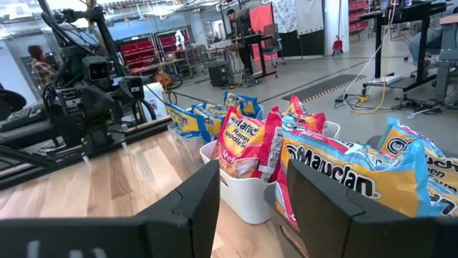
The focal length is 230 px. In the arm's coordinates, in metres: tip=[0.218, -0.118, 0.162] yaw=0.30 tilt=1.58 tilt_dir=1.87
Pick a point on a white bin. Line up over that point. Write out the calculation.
White bin: at (242, 190)
Going straight down, the gripper lands: below the picture
Error right in the picture ≈ -0.024 m
Error up in the picture ≈ 0.157 m
Picture right, in the arm's axes = (cos(yaw), sin(yaw)) = (cos(0.30), sin(0.30)) = (0.955, 0.296)
Picture up, in the arm's axes = (-sin(yaw), cos(yaw)) = (-0.296, 0.955)
Move = error right × picture right + error up × picture up = -0.024 × (0.955, 0.296) + 0.157 × (-0.296, 0.955) = (-0.069, 0.143) m
Goal = tip + move = (0.218, -0.118) + (-0.069, 0.143) = (0.149, 0.025) m
Distance to move = √((-0.069)² + 0.143²) = 0.159 m
Lined up to begin with (within 0.02 m)? 0.159 ≥ 0.02, so no
